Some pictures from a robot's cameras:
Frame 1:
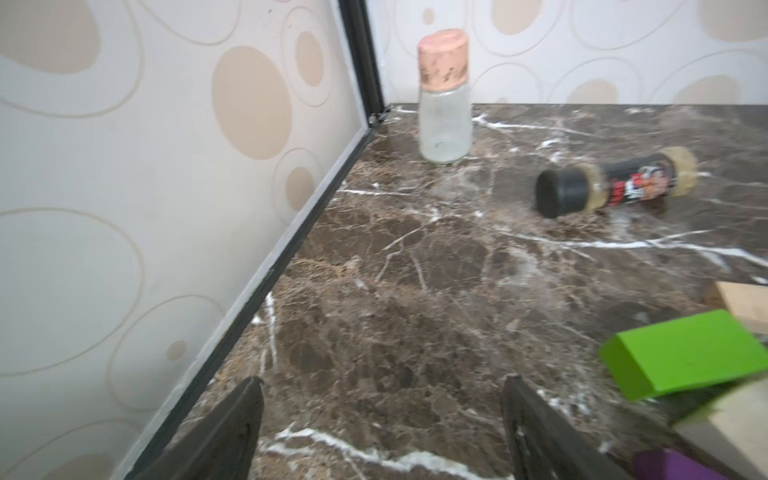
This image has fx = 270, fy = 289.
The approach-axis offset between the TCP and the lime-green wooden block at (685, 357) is thirty-eight millimetres.
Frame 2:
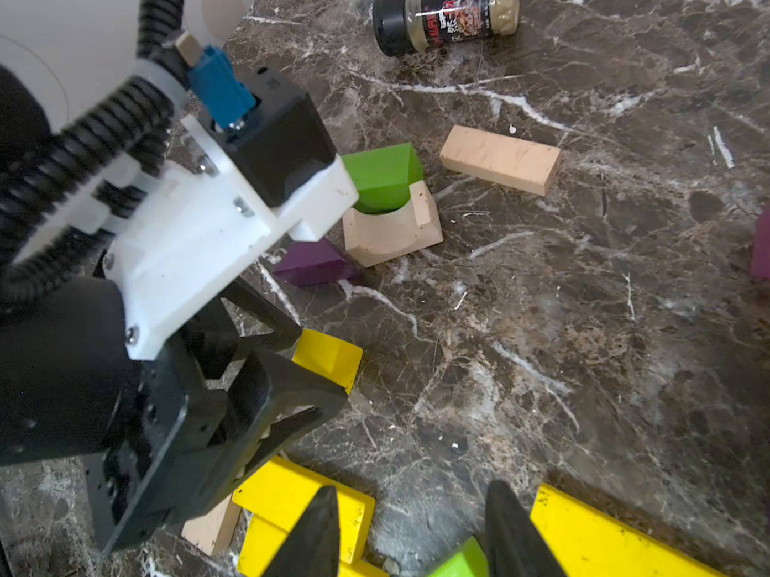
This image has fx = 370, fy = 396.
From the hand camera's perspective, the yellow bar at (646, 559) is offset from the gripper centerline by seventy-nine millimetres down.
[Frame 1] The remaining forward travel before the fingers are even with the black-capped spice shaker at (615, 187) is one hundred forty-seven millimetres.
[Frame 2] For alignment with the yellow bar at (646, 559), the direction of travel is right.
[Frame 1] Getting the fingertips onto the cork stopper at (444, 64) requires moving sixty millimetres right, one hundred ten millimetres up and two hundred thirty-one millimetres forward.
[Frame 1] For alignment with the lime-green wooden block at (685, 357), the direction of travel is right.
